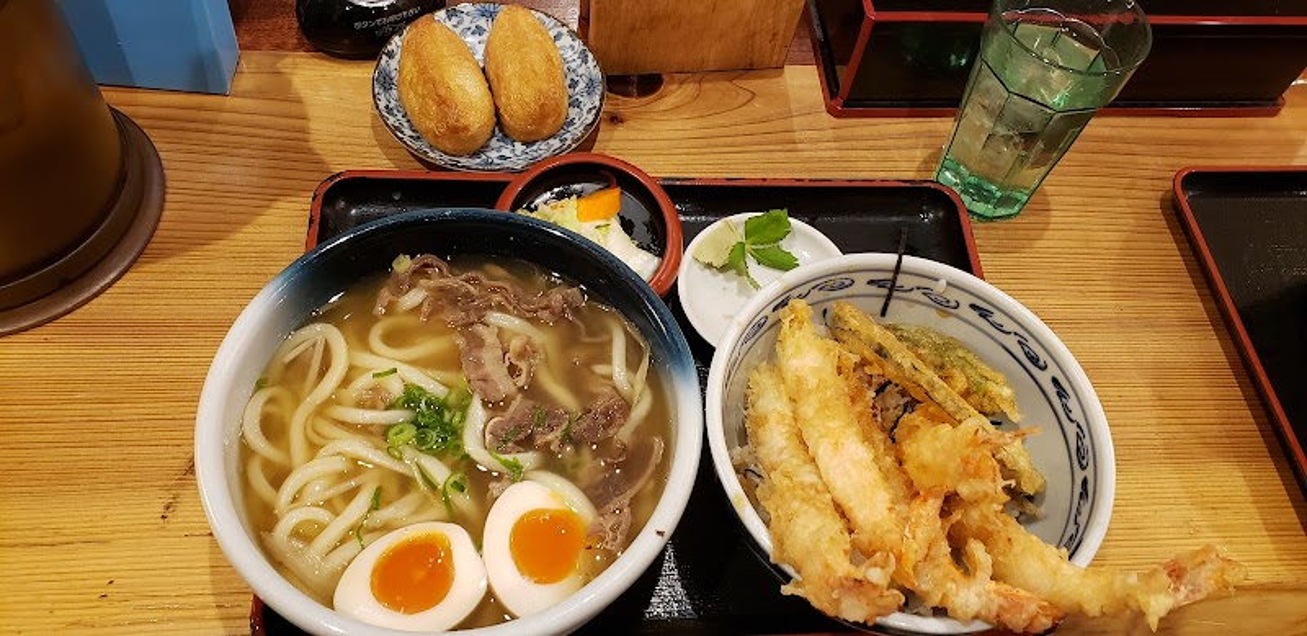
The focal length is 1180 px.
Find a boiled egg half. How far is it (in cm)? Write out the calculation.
Pixel: (414, 579)
Edges: (334, 599), (482, 564)
Size in pixels = √((482 − 334)² + (599 − 564)²) = 152 px
Real size ≈ 6.1 cm
Distance from the camera = focal length × real size ÷ size in pixels = 1180 × 6.1 ÷ 152 = 47.4 cm
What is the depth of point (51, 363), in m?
0.583
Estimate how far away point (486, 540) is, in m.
0.480
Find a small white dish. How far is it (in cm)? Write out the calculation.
Pixel: (734, 288)
Edges: (682, 308), (820, 232)
Size in pixels = √((820 − 682)² + (308 − 232)²) = 158 px
Real size ≈ 8.5 cm
Distance from the camera = focal length × real size ÷ size in pixels = 1180 × 8.5 ÷ 158 = 63.5 cm
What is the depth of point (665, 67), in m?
0.739
